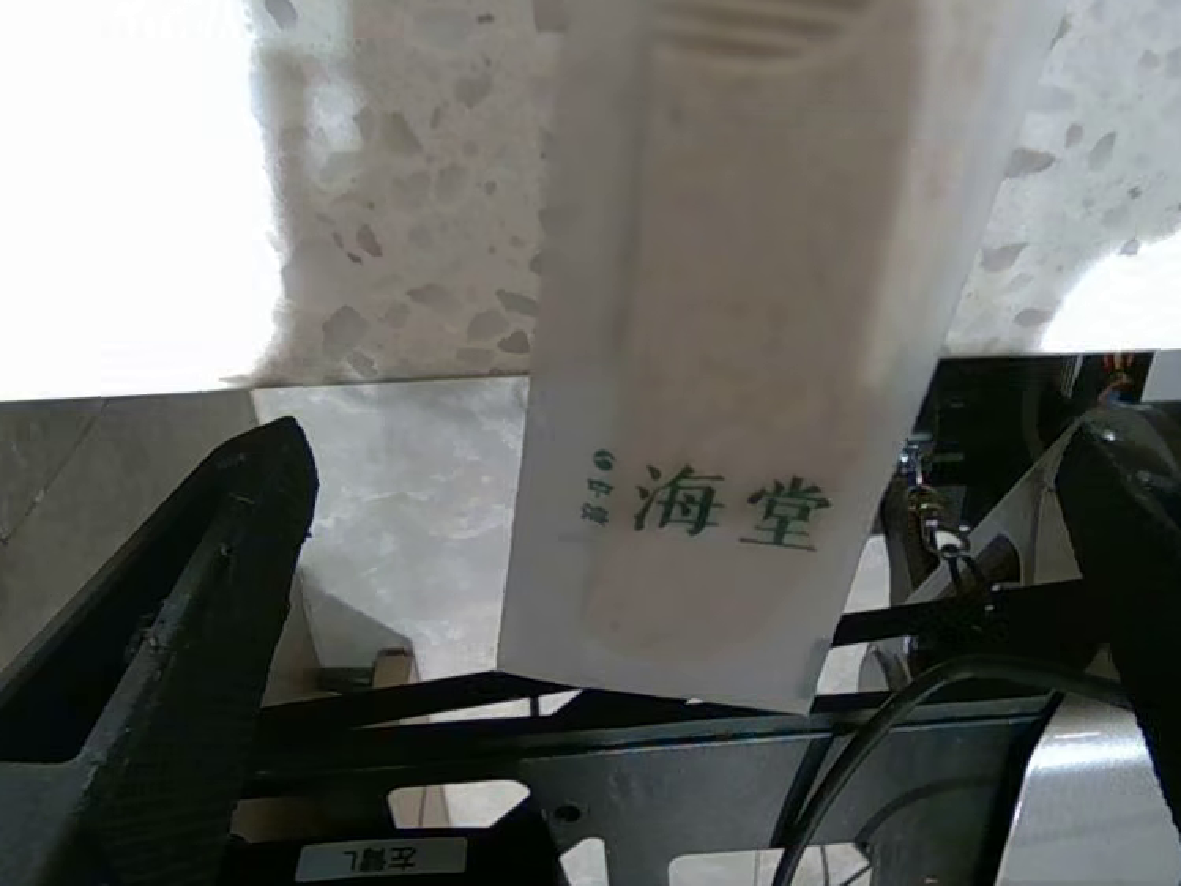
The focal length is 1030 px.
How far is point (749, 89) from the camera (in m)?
0.085
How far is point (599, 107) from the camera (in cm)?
8.6
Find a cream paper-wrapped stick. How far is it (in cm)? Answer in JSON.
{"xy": [798, 68], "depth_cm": 8.5}
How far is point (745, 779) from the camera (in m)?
0.245
